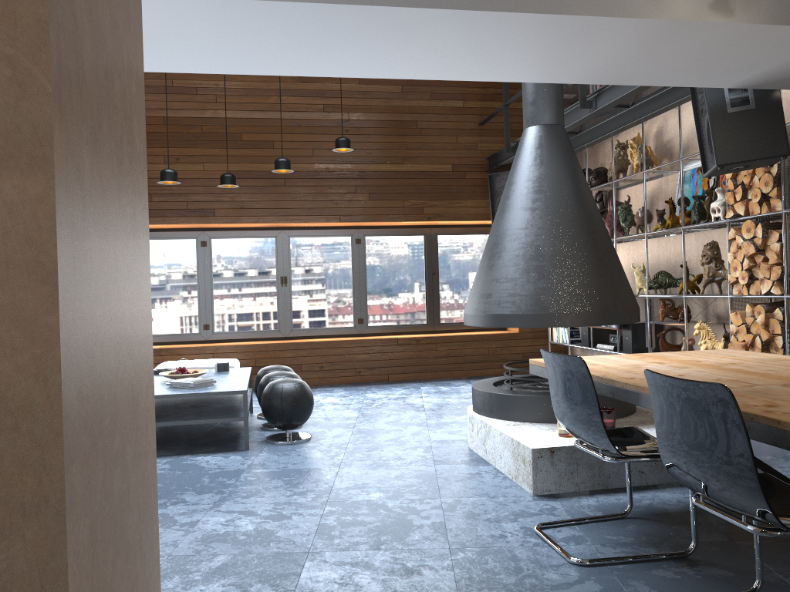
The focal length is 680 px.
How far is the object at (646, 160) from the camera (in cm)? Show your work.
Endpoints: (638, 144), (638, 172)
Real size ≈ 25.8 cm
Apparent size = 172 − 144 = 28 px
Distance = focal length × real size / apparent size = 680 × 25.8 / 28 = 626.6 cm
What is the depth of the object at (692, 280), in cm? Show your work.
Endpoints: (686, 262), (686, 293)
Real size ≈ 27.2 cm
Apparent size = 293 − 262 = 31 px
Distance = focal length × real size / apparent size = 680 × 27.2 / 31 = 596.6 cm
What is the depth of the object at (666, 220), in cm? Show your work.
Endpoints: (655, 225), (680, 225)
Real size ≈ 23.0 cm
Apparent size = 680 − 655 = 25 px
Distance = focal length × real size / apparent size = 680 × 23.0 / 25 = 625.6 cm
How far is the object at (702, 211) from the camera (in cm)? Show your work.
Endpoints: (701, 195), (701, 223)
Real size ≈ 23.4 cm
Apparent size = 223 − 195 = 28 px
Distance = focal length × real size / apparent size = 680 × 23.4 / 28 = 568.3 cm
